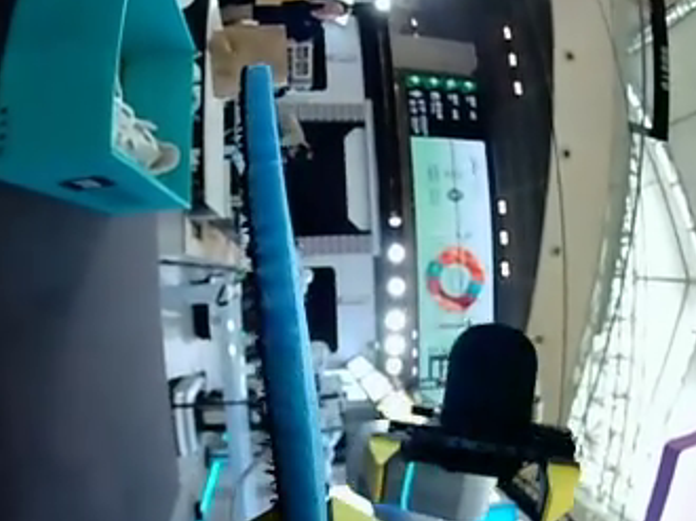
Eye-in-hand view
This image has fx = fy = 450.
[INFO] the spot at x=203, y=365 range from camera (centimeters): 404.9
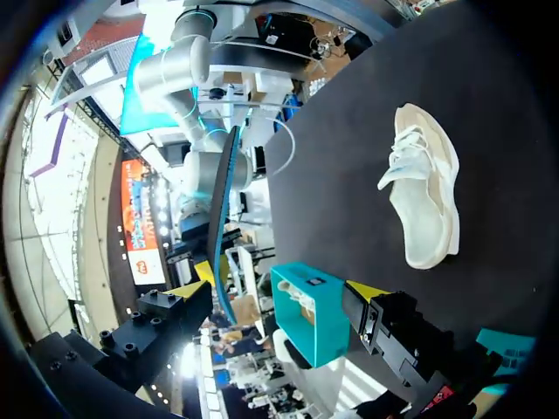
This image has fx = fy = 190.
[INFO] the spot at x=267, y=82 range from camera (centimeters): 163.7
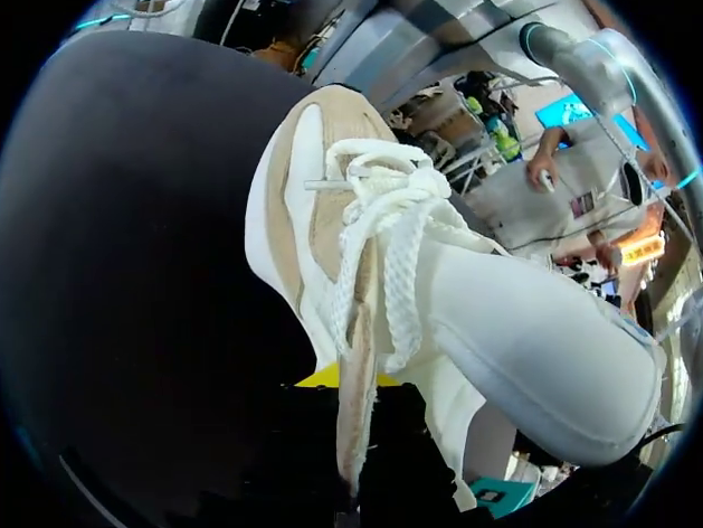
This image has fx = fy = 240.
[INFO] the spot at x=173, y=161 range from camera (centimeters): 17.7
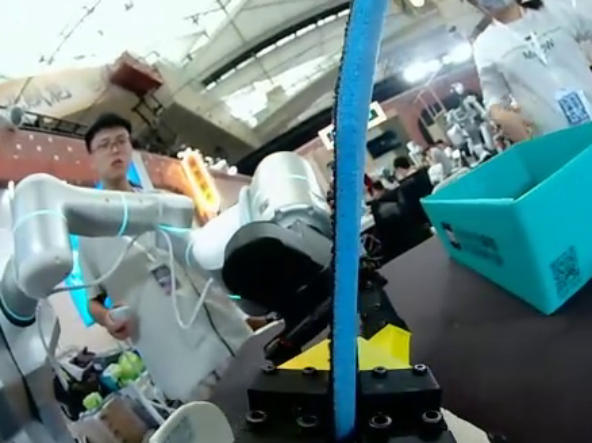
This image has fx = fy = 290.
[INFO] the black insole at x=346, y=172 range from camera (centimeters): 6.3
